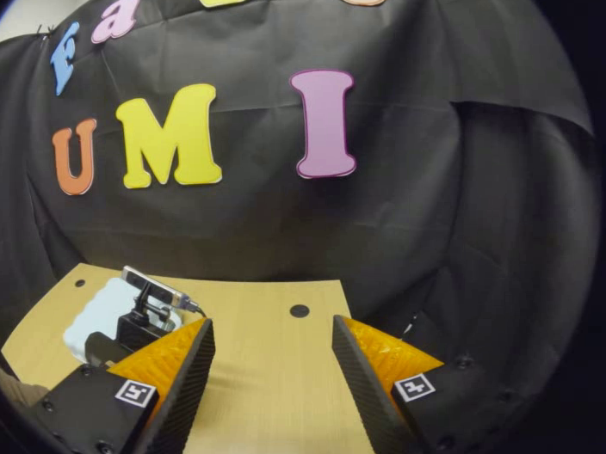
The surface at <155, 137> lies at roughly 28.4 in from the camera.
The distance from the camera to the surface at <328, 24> is 24.3 in.
Straight-line distance, the surface at <66, 363> to the surface at <311, 306>: 29.3 in.
